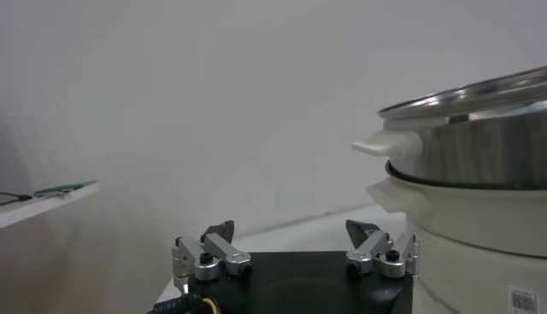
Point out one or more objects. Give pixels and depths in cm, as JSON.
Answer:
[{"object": "steamer", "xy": [487, 153], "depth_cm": 21.1}]

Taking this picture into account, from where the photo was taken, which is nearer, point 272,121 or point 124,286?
point 272,121

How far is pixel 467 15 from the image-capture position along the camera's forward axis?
581 millimetres

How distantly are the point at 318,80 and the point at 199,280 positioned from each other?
1.753 ft

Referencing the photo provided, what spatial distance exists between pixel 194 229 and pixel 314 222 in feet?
0.94

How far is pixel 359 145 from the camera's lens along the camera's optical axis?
300mm

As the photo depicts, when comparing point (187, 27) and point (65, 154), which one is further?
point (65, 154)

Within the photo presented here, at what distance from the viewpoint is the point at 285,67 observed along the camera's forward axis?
2.001ft

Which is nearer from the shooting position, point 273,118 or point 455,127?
point 455,127

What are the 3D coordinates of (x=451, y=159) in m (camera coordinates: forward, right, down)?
(0.234, 0.149, -0.002)

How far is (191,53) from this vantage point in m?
0.61

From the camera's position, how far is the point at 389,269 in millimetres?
151

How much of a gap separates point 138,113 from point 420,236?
60.4 cm

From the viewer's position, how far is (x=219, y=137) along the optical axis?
0.64 meters

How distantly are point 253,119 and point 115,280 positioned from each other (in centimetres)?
53.3

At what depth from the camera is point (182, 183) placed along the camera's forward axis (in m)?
0.66

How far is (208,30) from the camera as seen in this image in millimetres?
603

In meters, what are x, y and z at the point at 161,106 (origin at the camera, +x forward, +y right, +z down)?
(0.631, -0.251, -0.124)
